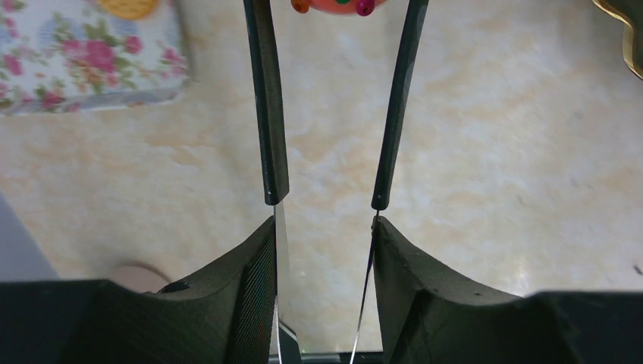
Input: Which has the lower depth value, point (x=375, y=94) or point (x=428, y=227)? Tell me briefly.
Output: It looks like point (x=375, y=94) is nearer.
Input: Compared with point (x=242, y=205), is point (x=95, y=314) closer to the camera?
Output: Yes.
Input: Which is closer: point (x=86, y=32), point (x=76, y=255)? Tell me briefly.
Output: The closer one is point (x=86, y=32).
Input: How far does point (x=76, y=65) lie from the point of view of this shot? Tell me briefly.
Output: The depth is 253 millimetres.
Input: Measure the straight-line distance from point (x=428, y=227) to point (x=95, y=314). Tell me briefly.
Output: approx 273 millimetres
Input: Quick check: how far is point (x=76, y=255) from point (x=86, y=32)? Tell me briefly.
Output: I'd say 237 millimetres.
